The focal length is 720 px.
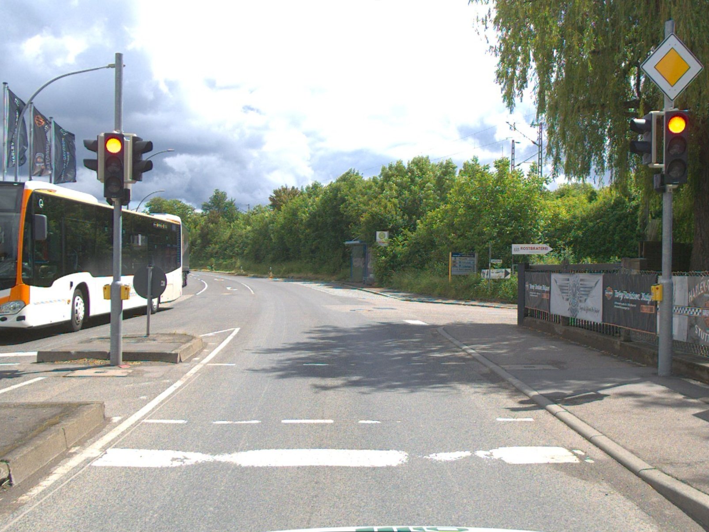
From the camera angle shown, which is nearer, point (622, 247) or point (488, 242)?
point (622, 247)

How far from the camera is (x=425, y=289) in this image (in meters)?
37.8

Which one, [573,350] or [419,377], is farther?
[573,350]

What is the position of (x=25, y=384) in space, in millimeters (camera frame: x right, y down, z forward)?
(-4052, 1388, 8932)

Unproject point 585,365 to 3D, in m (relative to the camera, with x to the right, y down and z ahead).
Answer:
(3.29, 1.35, 10.11)

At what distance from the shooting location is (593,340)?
12322 millimetres

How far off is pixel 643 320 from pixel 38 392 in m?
8.23

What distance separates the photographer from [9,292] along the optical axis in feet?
43.5

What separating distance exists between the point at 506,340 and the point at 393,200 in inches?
1345

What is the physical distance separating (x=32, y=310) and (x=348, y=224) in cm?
4816

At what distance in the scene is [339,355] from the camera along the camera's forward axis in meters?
11.7

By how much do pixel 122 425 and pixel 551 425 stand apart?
4022 mm

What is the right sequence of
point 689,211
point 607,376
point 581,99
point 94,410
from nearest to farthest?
point 94,410 < point 607,376 < point 581,99 < point 689,211

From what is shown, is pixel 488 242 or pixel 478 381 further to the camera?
pixel 488 242

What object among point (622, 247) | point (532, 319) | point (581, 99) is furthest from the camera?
point (622, 247)

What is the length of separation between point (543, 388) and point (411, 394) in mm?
1558

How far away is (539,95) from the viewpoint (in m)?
15.3

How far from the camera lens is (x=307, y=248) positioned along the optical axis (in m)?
71.6

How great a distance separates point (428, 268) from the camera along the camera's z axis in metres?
41.4

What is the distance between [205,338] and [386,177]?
38172mm

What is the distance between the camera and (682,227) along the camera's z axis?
847 inches

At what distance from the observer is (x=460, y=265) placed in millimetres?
35865

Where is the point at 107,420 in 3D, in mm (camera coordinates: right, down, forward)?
(-2333, 1389, 6825)
